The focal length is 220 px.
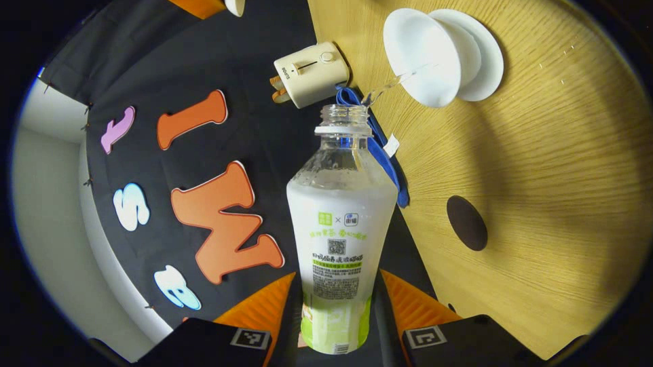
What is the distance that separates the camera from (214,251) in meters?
0.493

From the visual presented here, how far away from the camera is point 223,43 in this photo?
0.486 metres

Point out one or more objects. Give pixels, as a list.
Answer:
- wooden table (546, 171)
- teacup (427, 65)
- water bottle (340, 232)

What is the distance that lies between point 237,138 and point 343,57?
1.161ft

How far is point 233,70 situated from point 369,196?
0.662 meters

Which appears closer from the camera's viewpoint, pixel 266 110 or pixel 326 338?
pixel 326 338

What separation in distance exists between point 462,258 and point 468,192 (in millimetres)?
145

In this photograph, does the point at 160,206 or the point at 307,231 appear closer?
the point at 307,231

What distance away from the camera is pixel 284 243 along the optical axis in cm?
49.9

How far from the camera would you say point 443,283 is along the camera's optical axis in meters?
0.385

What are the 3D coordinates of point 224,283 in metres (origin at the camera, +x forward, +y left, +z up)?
(0.489, 0.282, -0.310)

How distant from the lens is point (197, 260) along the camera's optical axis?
493 millimetres

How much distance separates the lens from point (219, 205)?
0.507 m

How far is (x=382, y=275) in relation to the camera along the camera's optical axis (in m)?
0.125

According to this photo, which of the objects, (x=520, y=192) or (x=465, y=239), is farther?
(x=465, y=239)

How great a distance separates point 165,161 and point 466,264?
31.12 inches

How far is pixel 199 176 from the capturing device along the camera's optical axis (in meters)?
0.520

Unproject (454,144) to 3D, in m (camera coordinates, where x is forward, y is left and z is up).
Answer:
(0.198, -0.135, 0.047)
